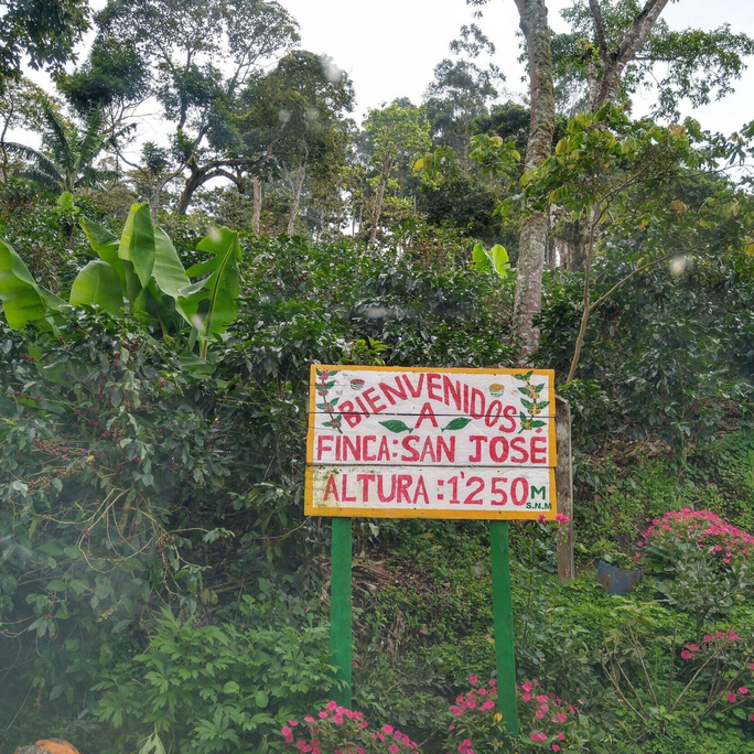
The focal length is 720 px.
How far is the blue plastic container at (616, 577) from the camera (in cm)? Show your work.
Edges: (597, 566), (641, 577)
Real size ≈ 30.8 cm
Size in pixels = √((641 - 597)² + (577 - 566)²) = 45 px
Depth = focal length · real size / size in pixels = 720 · 30.8 / 45 = 492.8 cm
